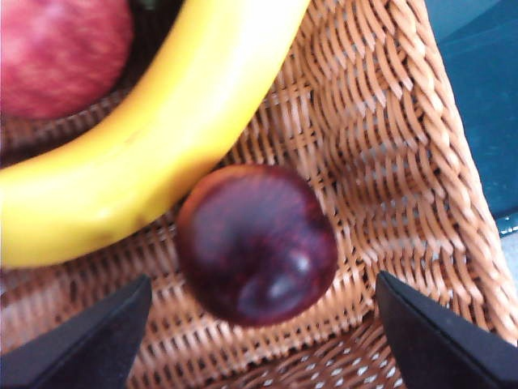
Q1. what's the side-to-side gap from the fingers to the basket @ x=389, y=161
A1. right: 1.9 inches

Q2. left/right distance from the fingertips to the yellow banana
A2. left: 1.8 inches

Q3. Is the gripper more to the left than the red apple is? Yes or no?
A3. no

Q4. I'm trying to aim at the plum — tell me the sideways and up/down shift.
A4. left: 0.1 inches / up: 0.7 inches

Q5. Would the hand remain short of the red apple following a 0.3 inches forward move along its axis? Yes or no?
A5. yes

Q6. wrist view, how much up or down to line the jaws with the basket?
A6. up: 1.2 inches

